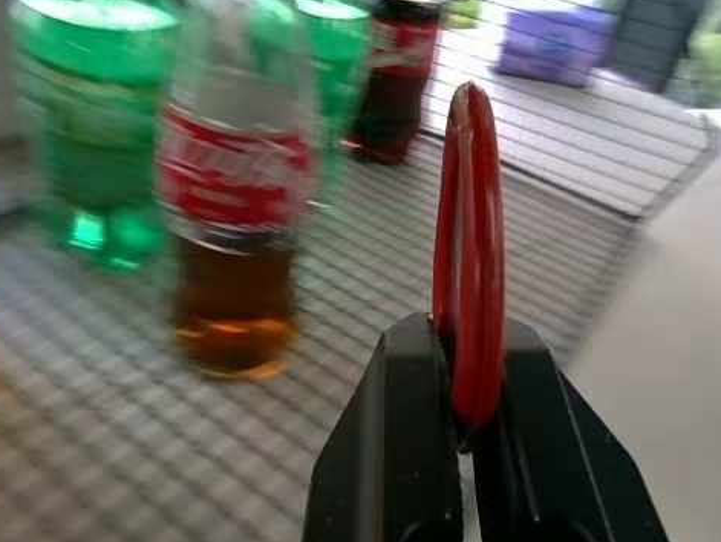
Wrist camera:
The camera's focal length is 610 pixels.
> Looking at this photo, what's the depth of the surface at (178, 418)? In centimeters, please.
23.0 cm.
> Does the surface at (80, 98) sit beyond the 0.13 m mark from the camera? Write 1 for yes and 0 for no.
1
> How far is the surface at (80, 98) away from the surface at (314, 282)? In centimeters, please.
12.9 cm.
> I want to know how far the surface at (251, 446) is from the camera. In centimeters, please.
22.2 cm.
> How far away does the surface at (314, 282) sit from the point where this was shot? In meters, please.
0.306 m.
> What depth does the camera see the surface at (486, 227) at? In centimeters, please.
6.5 cm.
